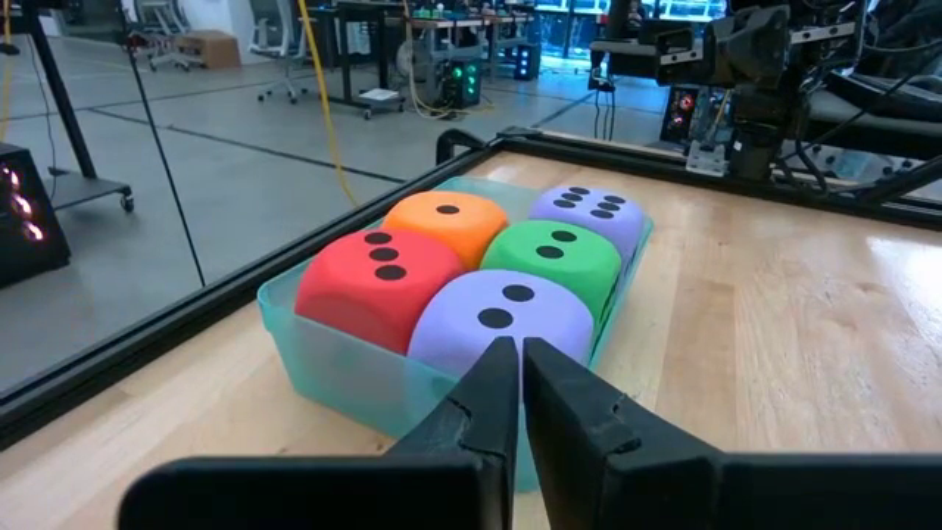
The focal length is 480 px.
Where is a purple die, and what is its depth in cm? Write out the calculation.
Position in the image: (593, 208)
Endpoints: (545, 192), (638, 238)
Size in pixels = sqrt((638 - 545)**2 + (238 - 192)**2) = 104 px
Real size ~ 7.9 cm
Depth = focal length * real size / size in pixels = 480 * 7.9 / 104 = 36.5 cm
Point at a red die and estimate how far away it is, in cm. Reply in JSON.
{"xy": [377, 273], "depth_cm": 26.7}
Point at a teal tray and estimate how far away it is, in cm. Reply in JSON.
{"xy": [348, 374], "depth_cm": 25.7}
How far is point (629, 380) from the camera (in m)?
0.320
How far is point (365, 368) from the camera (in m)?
0.246
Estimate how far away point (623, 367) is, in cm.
33.2
